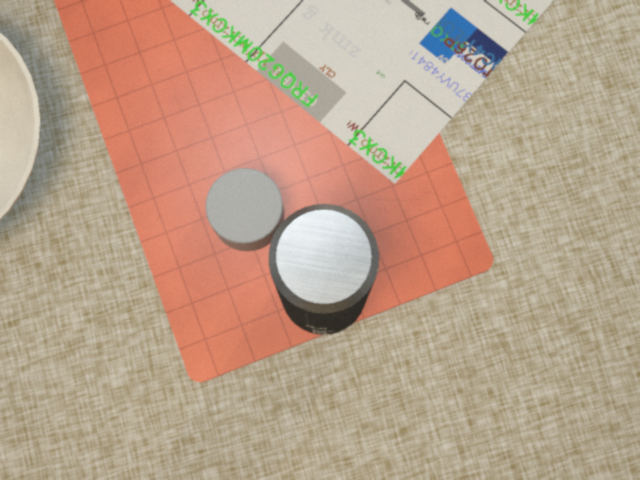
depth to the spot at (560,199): 56.2 cm
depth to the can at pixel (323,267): 41.6 cm
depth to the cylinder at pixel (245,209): 52.9 cm
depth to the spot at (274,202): 53.0 cm
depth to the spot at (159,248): 55.5 cm
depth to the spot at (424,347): 54.5 cm
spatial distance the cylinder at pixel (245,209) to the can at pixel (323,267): 12.6 cm
